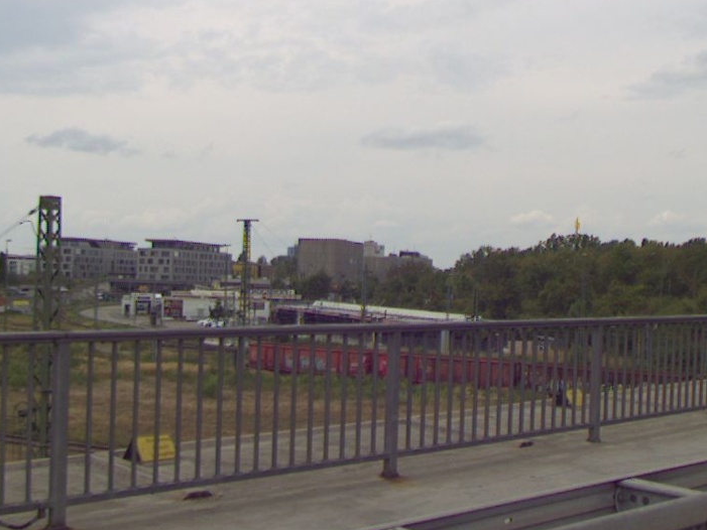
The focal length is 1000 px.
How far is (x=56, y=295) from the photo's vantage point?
2366 cm

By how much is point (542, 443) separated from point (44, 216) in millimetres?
17935

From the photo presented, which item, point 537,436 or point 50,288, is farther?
point 50,288

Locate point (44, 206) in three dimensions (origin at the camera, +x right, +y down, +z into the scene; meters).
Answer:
(-7.18, -1.31, 23.44)

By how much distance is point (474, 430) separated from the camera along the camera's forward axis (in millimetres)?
8394

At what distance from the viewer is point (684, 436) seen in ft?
27.9

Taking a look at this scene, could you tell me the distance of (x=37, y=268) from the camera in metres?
23.4

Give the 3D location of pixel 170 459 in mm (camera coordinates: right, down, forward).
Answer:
(-9398, 9697, 51511)

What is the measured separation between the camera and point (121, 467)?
156 feet

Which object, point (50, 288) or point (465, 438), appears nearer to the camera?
point (465, 438)

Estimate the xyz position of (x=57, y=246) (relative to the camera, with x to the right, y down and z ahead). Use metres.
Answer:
(-6.89, -0.42, 23.47)

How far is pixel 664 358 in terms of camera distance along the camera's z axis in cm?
887

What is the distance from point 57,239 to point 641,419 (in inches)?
679

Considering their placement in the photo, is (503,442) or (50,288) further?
(50,288)

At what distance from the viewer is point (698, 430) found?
884 cm

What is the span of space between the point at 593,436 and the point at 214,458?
45618mm

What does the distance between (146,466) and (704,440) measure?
42.3 m

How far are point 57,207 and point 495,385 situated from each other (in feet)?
59.5

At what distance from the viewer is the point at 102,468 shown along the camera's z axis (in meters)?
47.3

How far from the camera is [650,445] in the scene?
7956 mm

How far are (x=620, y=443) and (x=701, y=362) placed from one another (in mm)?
1891
